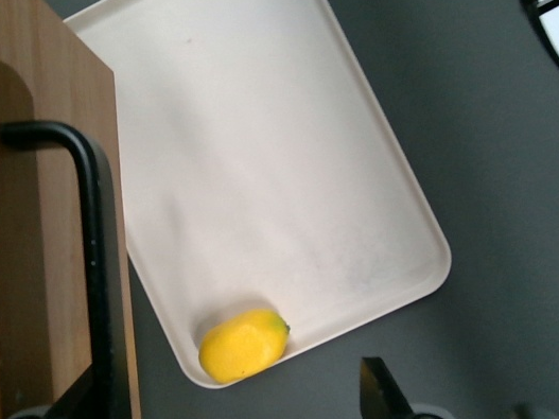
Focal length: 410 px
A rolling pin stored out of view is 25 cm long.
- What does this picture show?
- A yellow lemon sits in the corner of a pale tray on a dark grey surface, next to a wooden piece with a black handle.
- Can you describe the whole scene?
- A cream-coloured tray with rounded corners lies on a dark grey surface, and a yellow lemon rests in one of its corners. On the left is a wooden panel or cabinet with a curved black handle. Dark parts, probably of a gripper, poke in at the bottom edge.
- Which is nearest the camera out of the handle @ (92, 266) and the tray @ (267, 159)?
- the handle
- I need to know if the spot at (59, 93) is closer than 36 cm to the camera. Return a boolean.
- true
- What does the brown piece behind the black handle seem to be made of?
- Wood, or a wood-look material
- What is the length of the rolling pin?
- The rolling pin is 25 cm long.
